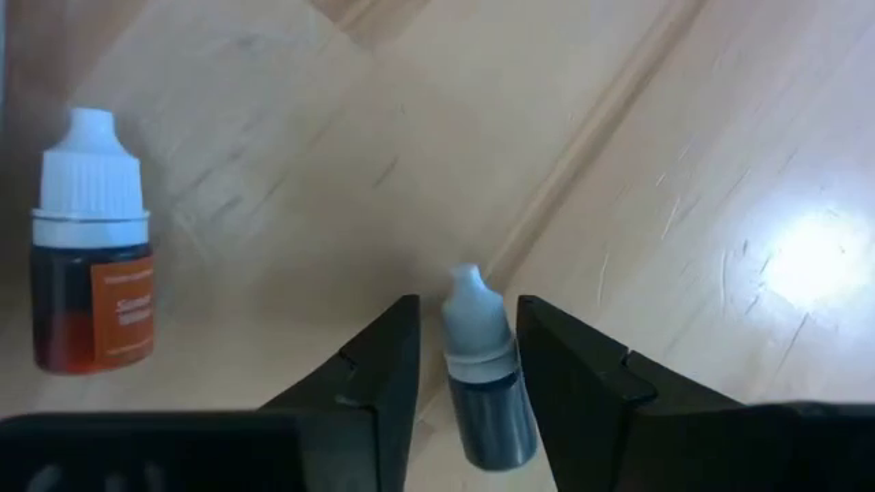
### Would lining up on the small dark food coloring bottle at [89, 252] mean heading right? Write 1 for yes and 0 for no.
0

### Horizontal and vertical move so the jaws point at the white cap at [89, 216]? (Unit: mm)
Left by 73 millimeters; up by 32 millimeters.

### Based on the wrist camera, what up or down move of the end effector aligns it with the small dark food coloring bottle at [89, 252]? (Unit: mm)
Up by 27 millimeters.

